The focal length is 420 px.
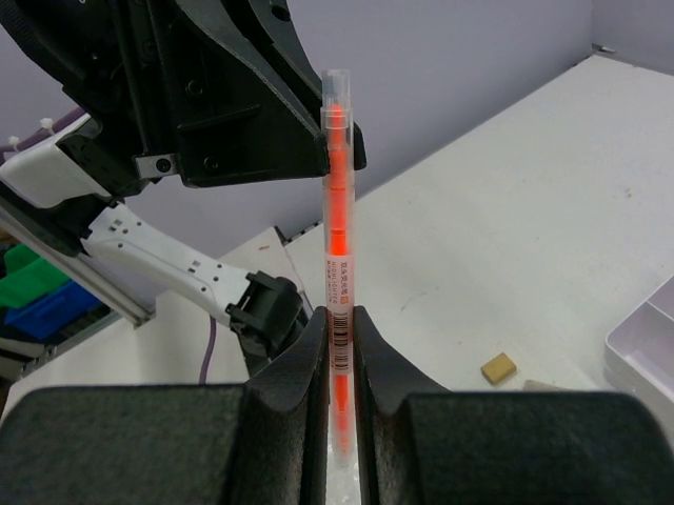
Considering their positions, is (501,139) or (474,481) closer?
(474,481)

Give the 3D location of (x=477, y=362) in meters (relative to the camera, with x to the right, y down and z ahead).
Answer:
(0.156, 0.122, 0.488)

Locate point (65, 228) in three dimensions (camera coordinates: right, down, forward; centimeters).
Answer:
(-31.0, -3.3, 45.5)

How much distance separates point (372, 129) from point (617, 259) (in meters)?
0.448

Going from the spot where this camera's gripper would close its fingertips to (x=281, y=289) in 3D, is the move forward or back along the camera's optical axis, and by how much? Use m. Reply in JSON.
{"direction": "forward", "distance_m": 0.343}

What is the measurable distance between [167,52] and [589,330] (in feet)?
1.595

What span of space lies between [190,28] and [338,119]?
0.069m

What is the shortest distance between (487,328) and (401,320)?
113 millimetres

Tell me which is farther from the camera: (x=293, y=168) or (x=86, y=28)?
(x=86, y=28)

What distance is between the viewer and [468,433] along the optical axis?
0.104 ft

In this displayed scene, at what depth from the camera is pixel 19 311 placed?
0.898 meters

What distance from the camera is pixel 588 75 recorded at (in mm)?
754

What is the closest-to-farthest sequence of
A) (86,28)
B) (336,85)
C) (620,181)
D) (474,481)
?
(474,481)
(336,85)
(86,28)
(620,181)

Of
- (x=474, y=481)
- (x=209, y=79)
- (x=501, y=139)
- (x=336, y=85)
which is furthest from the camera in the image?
(x=501, y=139)

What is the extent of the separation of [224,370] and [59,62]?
0.494 m

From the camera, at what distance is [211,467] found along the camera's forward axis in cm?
3.0

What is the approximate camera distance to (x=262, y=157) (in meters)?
0.143

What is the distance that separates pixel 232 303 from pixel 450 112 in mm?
569

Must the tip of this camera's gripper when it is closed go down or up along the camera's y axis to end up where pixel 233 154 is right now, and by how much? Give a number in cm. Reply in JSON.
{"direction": "up", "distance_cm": 5.8}

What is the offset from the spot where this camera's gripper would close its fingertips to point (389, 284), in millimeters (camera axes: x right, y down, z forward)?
(66, 20, 466)

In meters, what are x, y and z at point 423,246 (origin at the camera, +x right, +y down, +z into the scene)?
(0.120, -0.019, 0.637)

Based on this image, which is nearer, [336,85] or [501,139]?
[336,85]

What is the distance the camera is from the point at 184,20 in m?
0.140

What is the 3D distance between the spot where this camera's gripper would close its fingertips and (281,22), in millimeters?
111

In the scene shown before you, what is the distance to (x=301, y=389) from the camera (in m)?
0.075

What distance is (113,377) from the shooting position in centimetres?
70.0

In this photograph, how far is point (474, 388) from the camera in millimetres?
468
